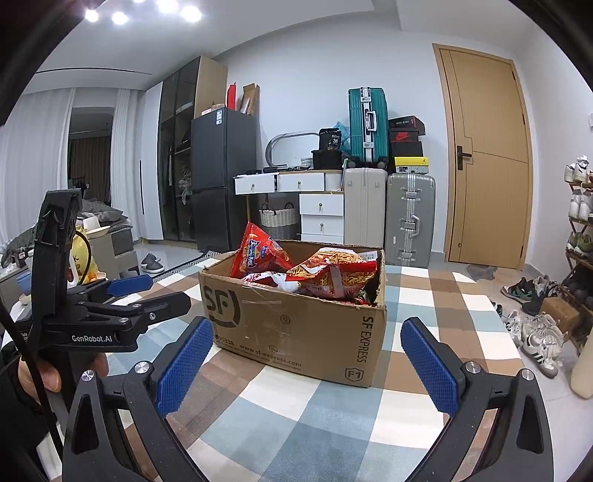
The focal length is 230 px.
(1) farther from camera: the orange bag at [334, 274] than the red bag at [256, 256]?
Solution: Nope.
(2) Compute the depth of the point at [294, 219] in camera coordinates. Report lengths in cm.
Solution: 197.1 cm.
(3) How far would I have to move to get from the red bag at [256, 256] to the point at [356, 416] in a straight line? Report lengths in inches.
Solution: 8.1 in.
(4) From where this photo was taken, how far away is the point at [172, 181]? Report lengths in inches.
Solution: 94.2 in.
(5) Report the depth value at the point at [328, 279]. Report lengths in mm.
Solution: 215 mm.
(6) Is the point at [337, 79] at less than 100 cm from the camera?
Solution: Nope.
